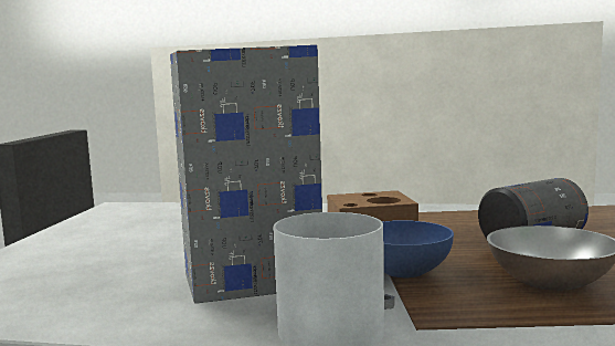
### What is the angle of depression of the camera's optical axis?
9°

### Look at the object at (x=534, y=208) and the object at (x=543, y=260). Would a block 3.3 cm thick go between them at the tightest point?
nope

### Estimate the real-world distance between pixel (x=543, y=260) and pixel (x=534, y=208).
15.4 cm

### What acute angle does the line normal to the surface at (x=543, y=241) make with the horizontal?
29°

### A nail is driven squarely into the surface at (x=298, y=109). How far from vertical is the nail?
90°

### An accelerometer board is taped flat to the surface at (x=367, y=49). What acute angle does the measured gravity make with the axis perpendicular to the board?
90°

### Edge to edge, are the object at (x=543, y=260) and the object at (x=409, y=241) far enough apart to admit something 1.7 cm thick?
yep

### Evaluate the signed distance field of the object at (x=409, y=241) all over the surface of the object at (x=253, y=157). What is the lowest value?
4.4 cm

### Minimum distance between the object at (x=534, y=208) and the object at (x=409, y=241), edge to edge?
8.9 cm

